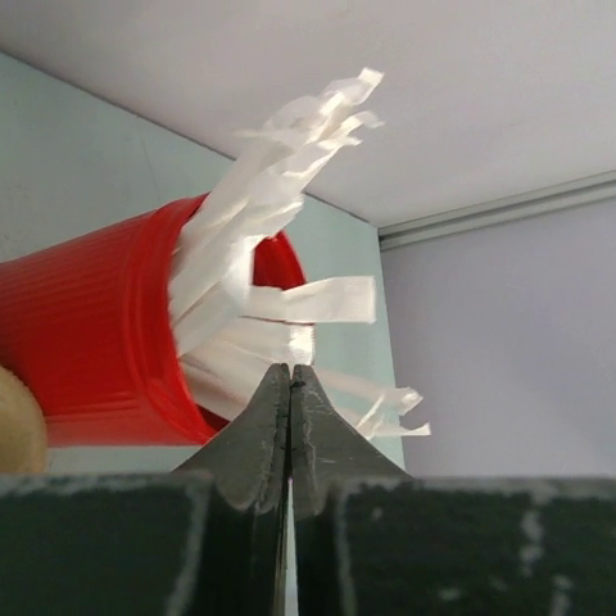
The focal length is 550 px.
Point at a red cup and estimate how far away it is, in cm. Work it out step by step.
Pixel: (60, 311)
Endpoints: (73, 240), (91, 442)
Apparent size = sqrt((91 - 73)**2 + (442 - 240)**2) = 203 px
Actual size ~ 8.8 cm
Depth = focal length * actual size / apparent size = 550 * 8.8 / 203 = 23.8 cm
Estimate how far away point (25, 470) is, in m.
0.225
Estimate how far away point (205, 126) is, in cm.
44.6
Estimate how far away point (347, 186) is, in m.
0.629
